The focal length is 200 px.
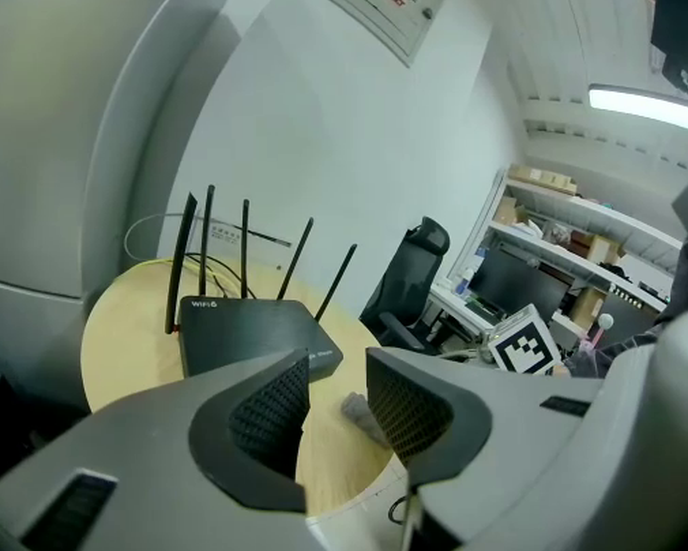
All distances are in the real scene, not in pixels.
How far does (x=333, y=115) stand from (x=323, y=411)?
752 mm

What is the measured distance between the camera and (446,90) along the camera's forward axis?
2.111ft

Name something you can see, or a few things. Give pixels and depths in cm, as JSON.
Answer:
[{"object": "router", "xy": [248, 329], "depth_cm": 31.4}, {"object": "cloth", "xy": [356, 407], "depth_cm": 31.0}]

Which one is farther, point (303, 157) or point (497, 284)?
point (497, 284)

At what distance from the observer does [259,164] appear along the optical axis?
0.514 meters

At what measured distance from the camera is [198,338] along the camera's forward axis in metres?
0.244

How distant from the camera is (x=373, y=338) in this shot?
565 millimetres

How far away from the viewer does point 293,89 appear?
43.5cm

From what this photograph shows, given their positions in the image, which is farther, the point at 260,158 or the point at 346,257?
the point at 260,158

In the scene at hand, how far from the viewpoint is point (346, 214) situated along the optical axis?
2.447 ft

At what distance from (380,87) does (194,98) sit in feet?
2.001

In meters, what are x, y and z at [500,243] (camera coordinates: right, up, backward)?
(1.772, 0.308, -1.979)

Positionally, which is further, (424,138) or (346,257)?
(424,138)

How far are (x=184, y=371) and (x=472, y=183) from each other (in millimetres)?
1925

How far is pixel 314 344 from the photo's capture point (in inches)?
14.26

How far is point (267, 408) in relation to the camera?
77mm

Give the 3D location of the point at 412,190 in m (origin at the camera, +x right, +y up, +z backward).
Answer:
(0.308, 0.374, -0.838)

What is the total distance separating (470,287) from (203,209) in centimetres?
175.0
